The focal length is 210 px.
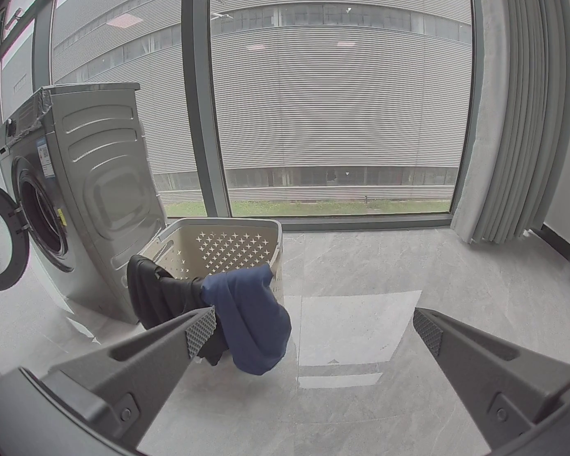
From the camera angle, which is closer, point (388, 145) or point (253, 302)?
point (253, 302)

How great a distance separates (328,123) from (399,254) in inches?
29.57

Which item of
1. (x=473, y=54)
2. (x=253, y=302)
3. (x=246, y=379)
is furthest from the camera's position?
(x=473, y=54)

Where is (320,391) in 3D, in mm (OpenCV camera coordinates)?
(86, 455, 513)

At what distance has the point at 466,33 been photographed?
0.598 meters

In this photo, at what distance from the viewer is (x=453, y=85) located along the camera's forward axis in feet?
2.535

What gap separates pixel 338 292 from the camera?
823mm

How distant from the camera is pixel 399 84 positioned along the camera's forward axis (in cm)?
83.1

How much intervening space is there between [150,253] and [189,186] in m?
0.762

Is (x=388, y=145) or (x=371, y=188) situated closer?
(x=388, y=145)

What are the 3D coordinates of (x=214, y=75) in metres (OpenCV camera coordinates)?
(-0.381, -0.761, 0.911)

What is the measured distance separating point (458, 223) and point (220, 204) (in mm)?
1341

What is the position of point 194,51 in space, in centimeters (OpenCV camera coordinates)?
(-42.9, -76.6, 72.9)

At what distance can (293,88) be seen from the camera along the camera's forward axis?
35.99 inches

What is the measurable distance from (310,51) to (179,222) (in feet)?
3.106

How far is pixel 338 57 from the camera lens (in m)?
0.807

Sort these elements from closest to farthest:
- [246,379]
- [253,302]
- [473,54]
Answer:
[253,302]
[246,379]
[473,54]

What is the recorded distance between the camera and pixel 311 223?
1208mm

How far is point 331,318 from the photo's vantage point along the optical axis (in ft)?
2.363

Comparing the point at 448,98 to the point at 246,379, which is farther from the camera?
the point at 448,98

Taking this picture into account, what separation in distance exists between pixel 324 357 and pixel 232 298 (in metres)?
0.377

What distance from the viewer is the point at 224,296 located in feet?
1.405

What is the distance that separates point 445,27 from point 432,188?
93.4cm
